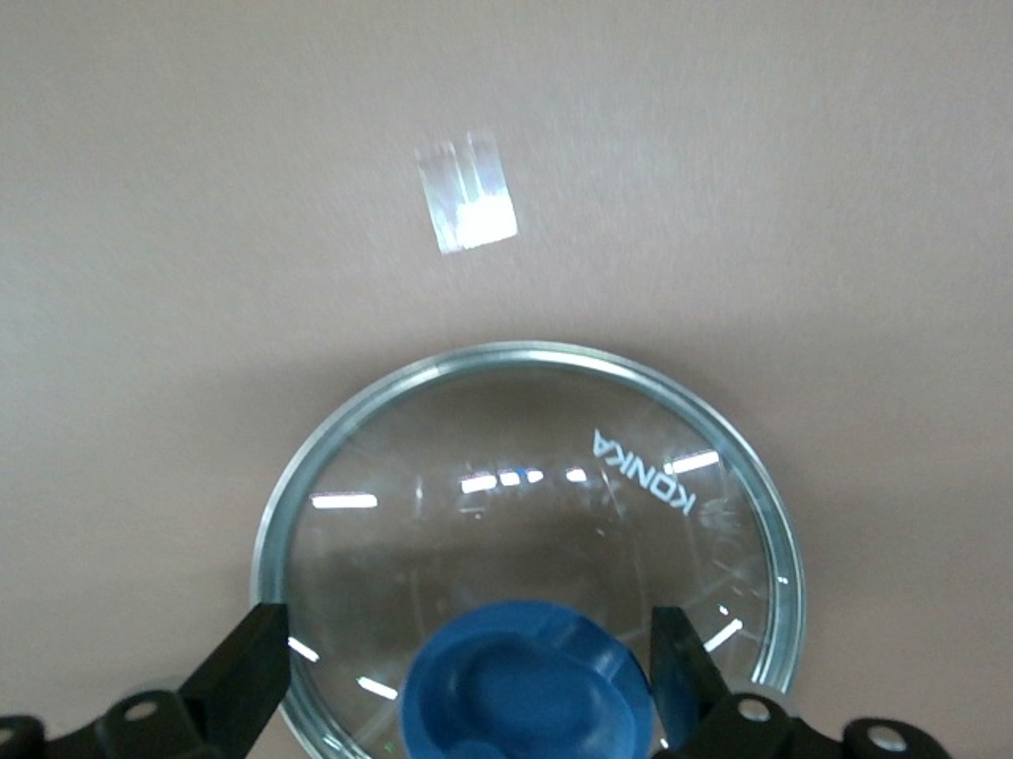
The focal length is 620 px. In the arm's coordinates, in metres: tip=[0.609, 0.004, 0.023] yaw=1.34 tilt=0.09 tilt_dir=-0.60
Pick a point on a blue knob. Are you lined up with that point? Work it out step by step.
Blue knob: at (531, 688)
Going straight down, the gripper lands at: (472, 618)
Error right in the image ≈ 0.015 m
Error up in the image ≈ -0.007 m
Image right, in the arm's axes = (cos(yaw), sin(yaw)) = (cos(1.34), sin(1.34)) = (0.229, 0.973)
Image up, in the arm's axes = (-sin(yaw), cos(yaw)) = (-0.973, 0.229)
Move = error right × image right + error up × image up = 0.015 × (0.229, 0.973) + (-0.007) × (-0.973, 0.229) = (0.010, 0.013) m
Target = tip + move = (0.609, 0.004) + (0.010, 0.013) = (0.619, 0.017) m
Length of the move = √(0.010² + 0.013²) = 0.016 m
Lined up (within 0.02 m)? 0.016 < 0.02, so yes
